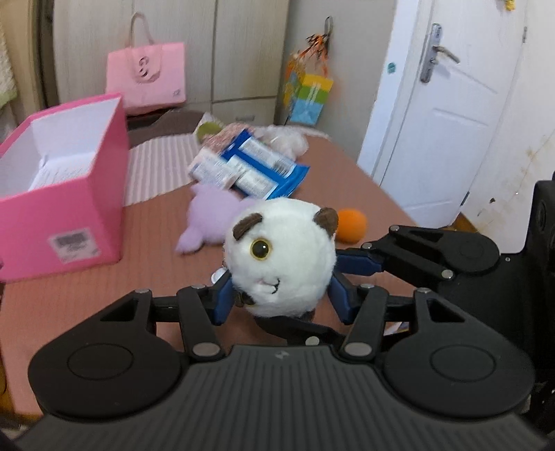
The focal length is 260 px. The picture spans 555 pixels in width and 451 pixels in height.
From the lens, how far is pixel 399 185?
0.960m

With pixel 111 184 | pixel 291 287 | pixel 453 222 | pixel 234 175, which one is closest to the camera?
pixel 291 287

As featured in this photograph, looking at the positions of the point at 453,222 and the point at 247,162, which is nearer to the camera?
the point at 247,162

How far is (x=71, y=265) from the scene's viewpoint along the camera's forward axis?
0.200m

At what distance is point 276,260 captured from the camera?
116 millimetres

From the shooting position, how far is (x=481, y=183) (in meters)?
1.135

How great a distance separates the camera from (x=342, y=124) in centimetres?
82.6

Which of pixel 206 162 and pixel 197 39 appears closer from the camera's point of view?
pixel 206 162

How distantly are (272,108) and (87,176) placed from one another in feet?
3.977

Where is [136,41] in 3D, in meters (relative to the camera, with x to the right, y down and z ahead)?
(-0.558, -0.671, 0.712)

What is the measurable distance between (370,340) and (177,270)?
21.7 centimetres

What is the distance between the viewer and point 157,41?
76.0cm

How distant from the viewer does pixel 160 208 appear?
11.88 inches

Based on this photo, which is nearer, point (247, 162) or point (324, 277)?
point (324, 277)

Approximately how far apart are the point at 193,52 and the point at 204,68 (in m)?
0.091

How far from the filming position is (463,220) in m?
1.294

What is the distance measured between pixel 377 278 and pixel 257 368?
0.242m

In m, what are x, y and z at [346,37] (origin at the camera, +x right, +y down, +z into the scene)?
(0.222, -0.595, 0.699)

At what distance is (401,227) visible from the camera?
182 millimetres

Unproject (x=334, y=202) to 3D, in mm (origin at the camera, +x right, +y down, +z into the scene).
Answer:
(77, -18, 363)

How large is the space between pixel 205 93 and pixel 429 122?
925 millimetres

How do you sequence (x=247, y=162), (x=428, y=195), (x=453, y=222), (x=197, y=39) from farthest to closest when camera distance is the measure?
(x=453, y=222), (x=428, y=195), (x=197, y=39), (x=247, y=162)

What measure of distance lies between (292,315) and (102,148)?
23.2 cm
